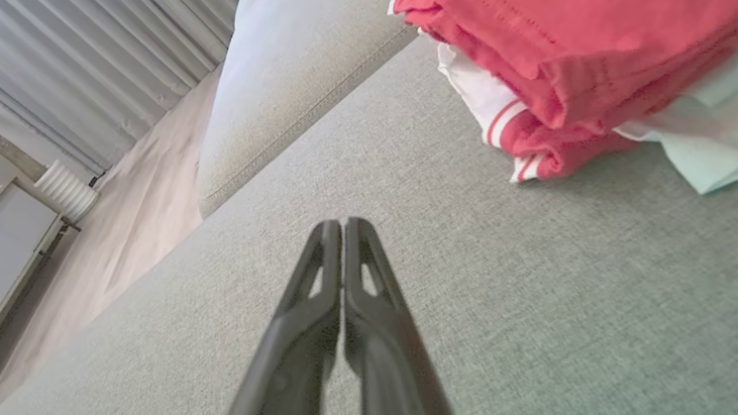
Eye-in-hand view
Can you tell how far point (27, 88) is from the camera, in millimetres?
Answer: 3380 millimetres
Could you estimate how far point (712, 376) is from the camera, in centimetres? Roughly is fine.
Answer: 13 centimetres
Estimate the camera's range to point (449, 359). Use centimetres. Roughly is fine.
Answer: 18 centimetres
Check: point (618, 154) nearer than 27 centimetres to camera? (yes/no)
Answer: Yes
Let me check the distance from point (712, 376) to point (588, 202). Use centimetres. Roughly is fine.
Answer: 7 centimetres
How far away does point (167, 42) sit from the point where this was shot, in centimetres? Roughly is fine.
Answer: 341 centimetres
